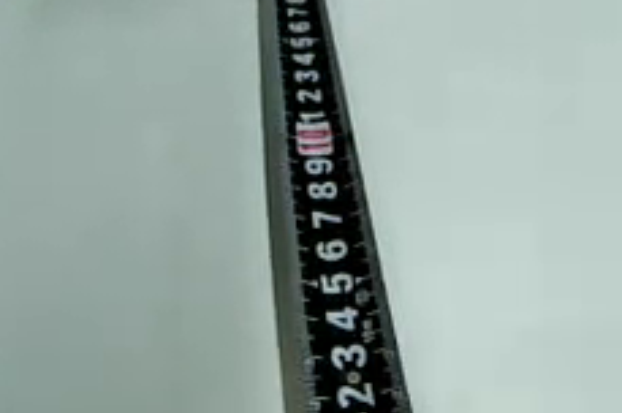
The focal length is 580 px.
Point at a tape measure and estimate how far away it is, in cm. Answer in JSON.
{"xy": [338, 327], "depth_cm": 14.0}
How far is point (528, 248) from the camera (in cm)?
16.6
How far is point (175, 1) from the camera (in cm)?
23.5
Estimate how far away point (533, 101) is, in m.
0.20
